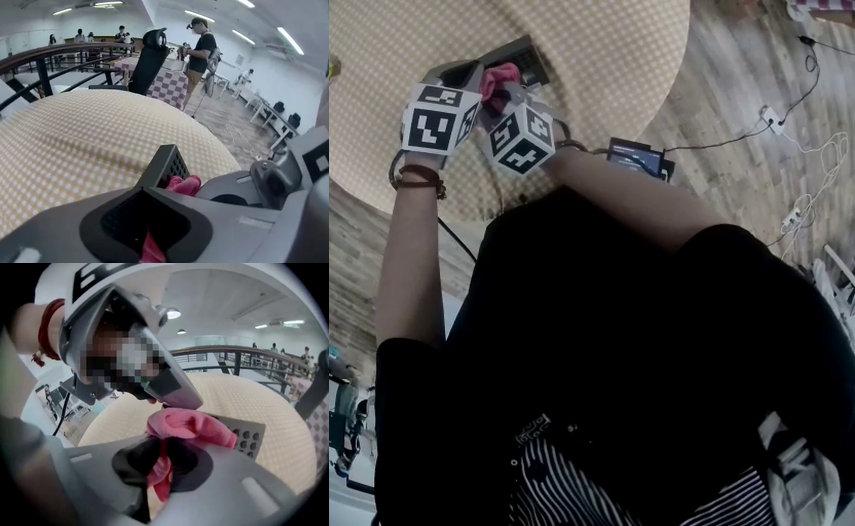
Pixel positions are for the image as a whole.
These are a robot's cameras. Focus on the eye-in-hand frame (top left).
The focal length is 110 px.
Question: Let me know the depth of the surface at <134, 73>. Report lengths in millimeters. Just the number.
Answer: 1028

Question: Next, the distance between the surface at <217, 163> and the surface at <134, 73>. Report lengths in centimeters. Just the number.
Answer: 108.6

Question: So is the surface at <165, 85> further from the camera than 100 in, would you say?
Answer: No.

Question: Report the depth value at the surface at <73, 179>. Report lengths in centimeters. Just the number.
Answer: 18.9

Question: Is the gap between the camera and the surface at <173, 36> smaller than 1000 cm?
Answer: Yes.

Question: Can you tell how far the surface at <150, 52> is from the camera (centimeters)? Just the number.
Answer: 82.1

